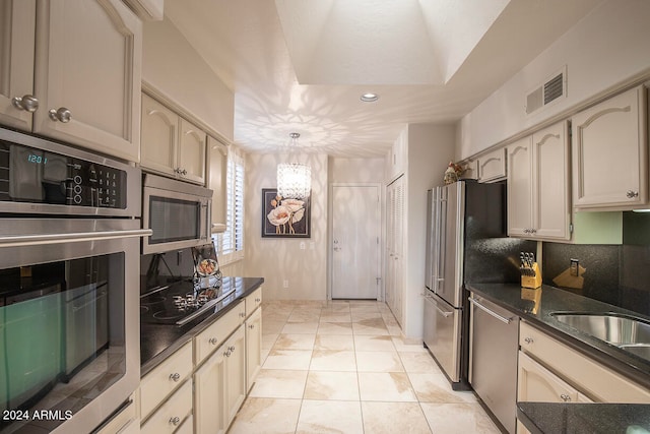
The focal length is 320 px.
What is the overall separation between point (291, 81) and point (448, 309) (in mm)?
2343

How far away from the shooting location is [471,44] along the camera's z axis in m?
2.02

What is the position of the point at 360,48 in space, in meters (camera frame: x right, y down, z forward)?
(0.27, -1.30, 2.47)

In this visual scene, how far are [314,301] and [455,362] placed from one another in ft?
9.73

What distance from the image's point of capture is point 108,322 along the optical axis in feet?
2.81

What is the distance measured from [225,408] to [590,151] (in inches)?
100

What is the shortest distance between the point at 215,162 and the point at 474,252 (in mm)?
2210

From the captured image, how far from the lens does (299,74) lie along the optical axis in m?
2.46

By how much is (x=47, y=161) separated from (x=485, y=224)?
9.11ft

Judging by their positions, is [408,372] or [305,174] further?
[305,174]

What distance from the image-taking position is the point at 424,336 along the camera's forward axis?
11.6 ft

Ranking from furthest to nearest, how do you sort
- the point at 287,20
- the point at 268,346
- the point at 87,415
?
the point at 268,346
the point at 287,20
the point at 87,415

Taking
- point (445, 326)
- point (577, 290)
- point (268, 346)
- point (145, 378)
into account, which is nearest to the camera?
point (145, 378)

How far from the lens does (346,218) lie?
556 centimetres

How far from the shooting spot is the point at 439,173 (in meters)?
3.61

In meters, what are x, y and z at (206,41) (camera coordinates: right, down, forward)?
(-0.75, -1.11, 2.03)

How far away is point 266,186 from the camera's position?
541 centimetres

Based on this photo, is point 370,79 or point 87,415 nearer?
point 87,415

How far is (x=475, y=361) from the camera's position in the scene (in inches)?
99.7

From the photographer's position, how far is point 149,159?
1.64 m

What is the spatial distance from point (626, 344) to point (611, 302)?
1.55 feet

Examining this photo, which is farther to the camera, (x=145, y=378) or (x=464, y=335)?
(x=464, y=335)

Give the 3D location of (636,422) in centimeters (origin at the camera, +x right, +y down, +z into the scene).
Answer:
(77, 51, 79)
